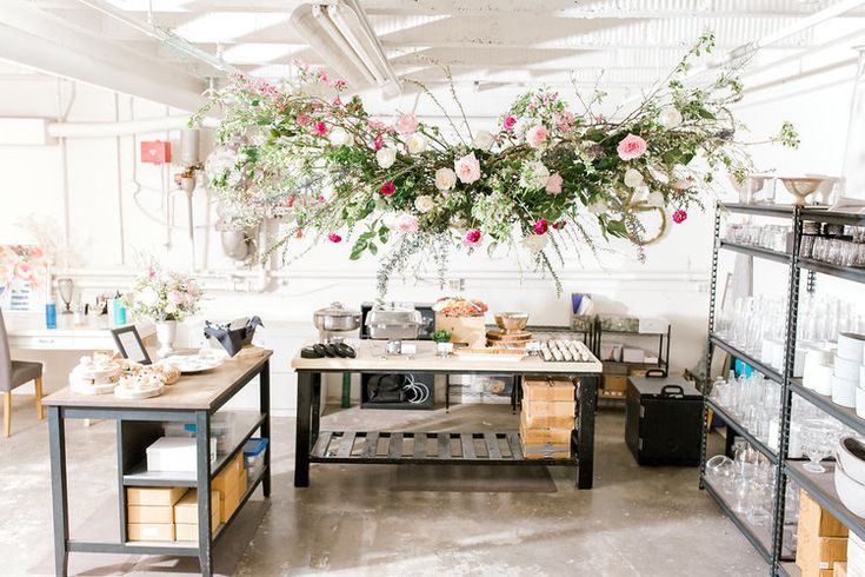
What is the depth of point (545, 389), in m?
5.445
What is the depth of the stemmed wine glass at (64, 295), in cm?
714.5
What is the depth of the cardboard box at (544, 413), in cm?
543.4
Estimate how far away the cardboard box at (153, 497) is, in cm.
395.5
